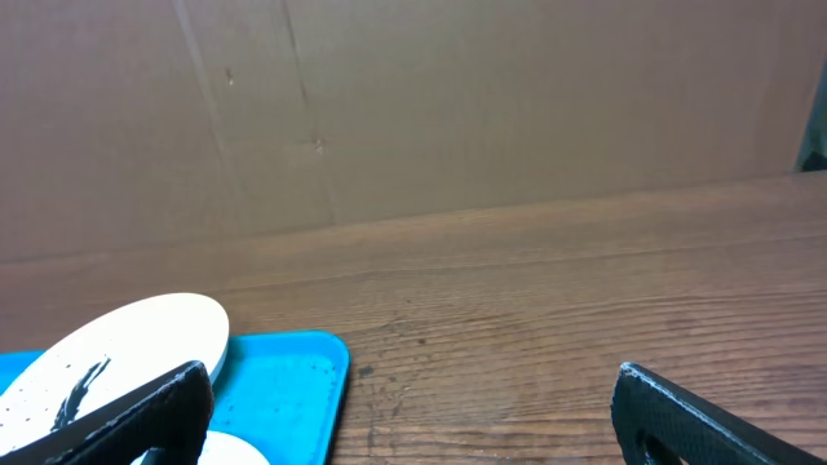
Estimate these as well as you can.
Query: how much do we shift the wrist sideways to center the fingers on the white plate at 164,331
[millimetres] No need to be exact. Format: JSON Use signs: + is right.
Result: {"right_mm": -247}
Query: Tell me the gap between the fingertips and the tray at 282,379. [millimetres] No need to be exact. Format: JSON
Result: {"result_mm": 299}
